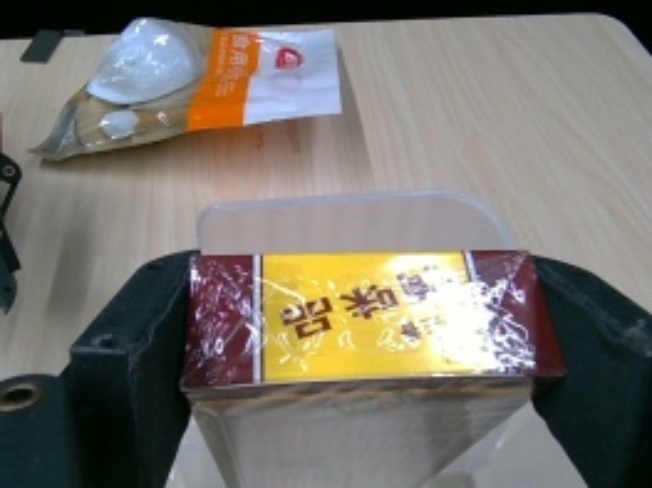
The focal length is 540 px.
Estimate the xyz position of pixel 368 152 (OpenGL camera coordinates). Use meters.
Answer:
(0.029, 0.064, -0.381)

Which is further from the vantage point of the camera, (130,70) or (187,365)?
(130,70)

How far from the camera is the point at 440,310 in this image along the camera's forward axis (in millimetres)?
88

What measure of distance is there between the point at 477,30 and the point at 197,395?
1.601 ft

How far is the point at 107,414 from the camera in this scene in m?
0.065

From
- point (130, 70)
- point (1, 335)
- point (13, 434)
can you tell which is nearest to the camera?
point (13, 434)

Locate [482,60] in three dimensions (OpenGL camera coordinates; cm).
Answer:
(13.2, 15.5, -46.1)

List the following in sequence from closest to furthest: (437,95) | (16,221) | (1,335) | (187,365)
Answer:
(187,365) → (1,335) → (16,221) → (437,95)

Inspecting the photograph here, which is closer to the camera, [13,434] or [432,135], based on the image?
[13,434]

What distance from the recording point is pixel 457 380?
0.083 m

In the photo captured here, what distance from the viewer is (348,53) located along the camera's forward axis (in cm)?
45.9

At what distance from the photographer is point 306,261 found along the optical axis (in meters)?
0.090

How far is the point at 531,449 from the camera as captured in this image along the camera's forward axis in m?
0.221

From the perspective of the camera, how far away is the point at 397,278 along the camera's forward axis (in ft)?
0.296

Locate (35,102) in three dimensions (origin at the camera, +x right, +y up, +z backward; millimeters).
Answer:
(-220, 107, -401)

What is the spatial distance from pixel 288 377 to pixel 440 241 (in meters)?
0.178

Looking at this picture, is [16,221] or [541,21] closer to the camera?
[16,221]

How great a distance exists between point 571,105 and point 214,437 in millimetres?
420

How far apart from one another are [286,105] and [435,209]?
5.66 inches

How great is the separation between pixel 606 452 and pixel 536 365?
1.5cm

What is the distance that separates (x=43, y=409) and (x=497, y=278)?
0.229 ft

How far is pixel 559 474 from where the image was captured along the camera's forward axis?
0.201m

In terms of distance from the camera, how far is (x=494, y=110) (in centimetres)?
42.0
